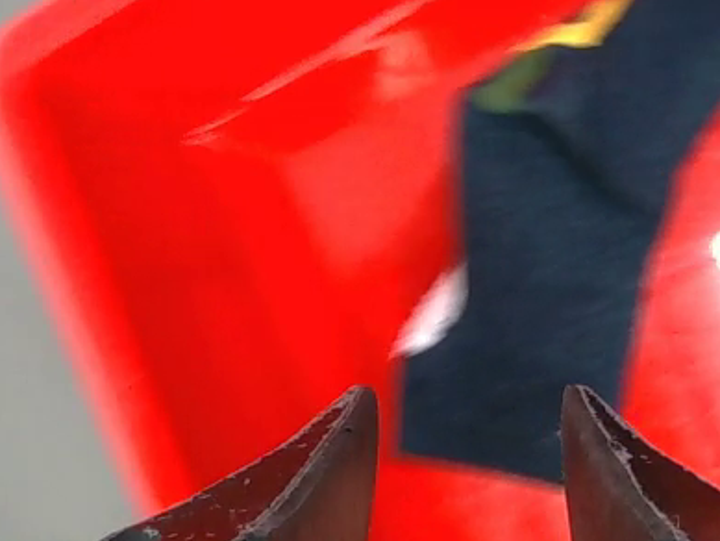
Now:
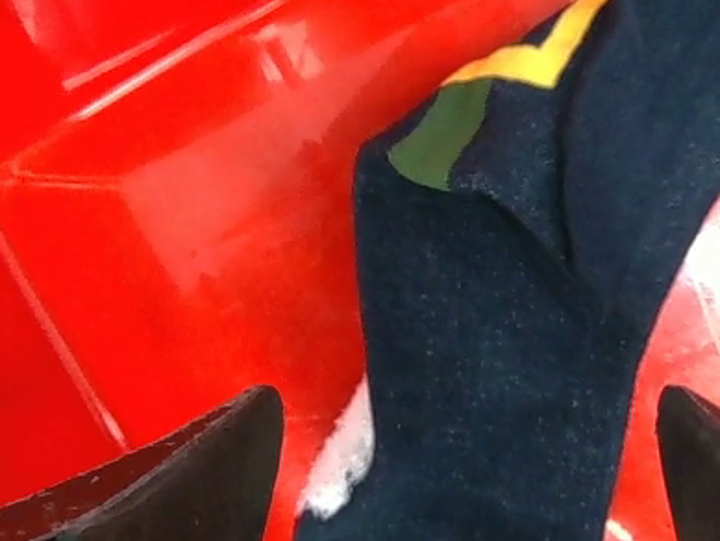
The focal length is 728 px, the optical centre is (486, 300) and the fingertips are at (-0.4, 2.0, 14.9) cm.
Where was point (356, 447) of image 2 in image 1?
[448, 304]
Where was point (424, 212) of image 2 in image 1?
[500, 137]
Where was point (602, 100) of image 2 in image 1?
[622, 53]
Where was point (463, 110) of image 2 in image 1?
[529, 65]
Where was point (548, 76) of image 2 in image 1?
[587, 41]
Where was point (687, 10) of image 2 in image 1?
out of view
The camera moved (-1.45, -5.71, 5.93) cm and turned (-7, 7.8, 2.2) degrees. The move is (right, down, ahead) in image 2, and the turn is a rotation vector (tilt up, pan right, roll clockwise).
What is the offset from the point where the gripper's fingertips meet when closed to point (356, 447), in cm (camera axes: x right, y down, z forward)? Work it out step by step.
In image 1: (448, 304)
Lens distortion: small
Without the rotation = (448, 304) rotated by (7, -7.8, -2.2) degrees = (345, 217)
Disparity in y = 217 − 447 = -230 px
Pixels from centre = 217 − 300 = -83 px
Depth = (focal length × move down − pixels from centre × move ahead) ÷ disparity = (728 × (-5.71) − (-83) × 5.93) ÷ (-230) = (-4156.88 − (-492.19)) ÷ (-230) = -3664.69 ÷ (-230) = 15.9 cm
Right of the camera = (x − centre x) × depth ÷ focal length = (356 − 486) × 15.9 ÷ 728 = -2.8 cm
Down from the camera = (y − centre y) × depth ÷ focal length = (447 − 300) × 15.9 ÷ 728 = 3.2 cm
Offset = (right, down, depth) − fingertips = (-2.8, 3.2, 15.9) − (-0.4, 2.0, 14.9) = (-2.4, 1.2, 1.0) cm
Between the fingers? maybe
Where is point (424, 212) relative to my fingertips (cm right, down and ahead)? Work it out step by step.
In image 1: (500, 137)
Lens distortion: small
Without the rotation = (500, 137) rotated by (7, -7.8, -2.2) degrees = (391, 40)
Disparity in y = 40 − 212 = -172 px
Pixels from centre = 40 − 300 = -260 px
Depth = (focal length × move down − pixels from centre × move ahead) ÷ disparity = (728 × (-5.71) − (-260) × 5.93) ÷ (-172) = (-4156.88 − (-1541.8)) ÷ (-172) = -2615.08 ÷ (-172) = 15.2 cm
Right of the camera = (x − centre x) × depth ÷ focal length = (424 − 486) × 15.2 ÷ 728 = -1.3 cm
Down from the camera = (y − centre y) × depth ÷ focal length = (212 − 300) × 15.2 ÷ 728 = -1.8 cm
Offset = (right, down, depth) − fingertips = (-1.3, -1.8, 15.2) − (-0.4, 2.0, 14.9) = (-0.9, -3.8, 0.3) cm
Between the fingers? no
